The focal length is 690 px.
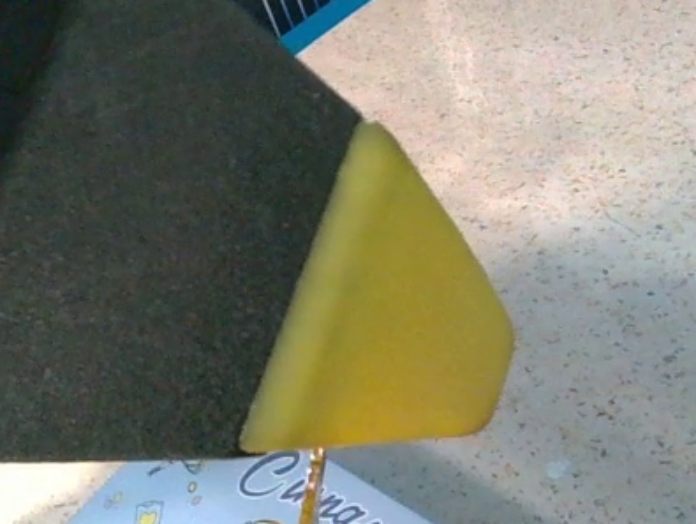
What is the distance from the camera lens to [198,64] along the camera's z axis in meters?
0.07

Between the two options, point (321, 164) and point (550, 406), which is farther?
point (550, 406)

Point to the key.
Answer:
(305, 501)

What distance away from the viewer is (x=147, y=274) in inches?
2.51

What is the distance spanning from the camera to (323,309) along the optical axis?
6.6 centimetres

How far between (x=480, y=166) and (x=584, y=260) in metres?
0.11

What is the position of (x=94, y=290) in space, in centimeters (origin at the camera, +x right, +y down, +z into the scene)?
(-2.4, 0.3, 6.3)

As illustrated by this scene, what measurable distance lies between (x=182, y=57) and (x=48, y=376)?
1.29 inches

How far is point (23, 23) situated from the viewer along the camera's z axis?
7.2cm

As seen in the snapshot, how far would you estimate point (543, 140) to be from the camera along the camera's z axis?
443 millimetres

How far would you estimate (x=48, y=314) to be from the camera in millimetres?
62

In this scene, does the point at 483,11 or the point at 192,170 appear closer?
the point at 192,170

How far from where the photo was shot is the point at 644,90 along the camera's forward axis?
44.7cm

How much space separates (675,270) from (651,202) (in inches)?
2.06

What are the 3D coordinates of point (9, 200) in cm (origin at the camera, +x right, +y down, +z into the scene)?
(-3.2, -0.6, 6.3)

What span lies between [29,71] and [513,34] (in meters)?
0.53

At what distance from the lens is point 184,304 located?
6.4 centimetres

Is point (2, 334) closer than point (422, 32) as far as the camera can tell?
Yes
